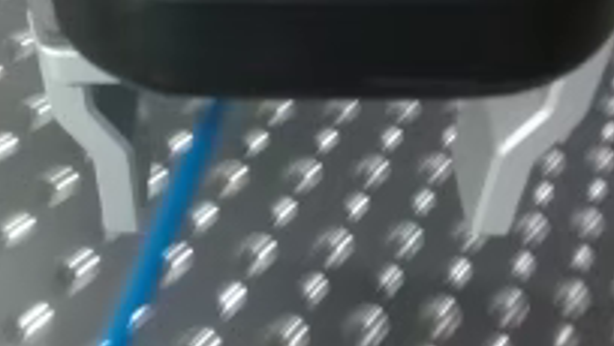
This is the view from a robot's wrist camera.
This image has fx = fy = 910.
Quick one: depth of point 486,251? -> I'd estimate 0.224 m.
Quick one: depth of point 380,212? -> I'd estimate 0.217 m.
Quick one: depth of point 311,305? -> I'd estimate 0.191 m.
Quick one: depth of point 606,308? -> I'd estimate 0.229 m.
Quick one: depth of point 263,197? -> I'd estimate 0.204 m.
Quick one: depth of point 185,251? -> I'd estimate 0.186 m.
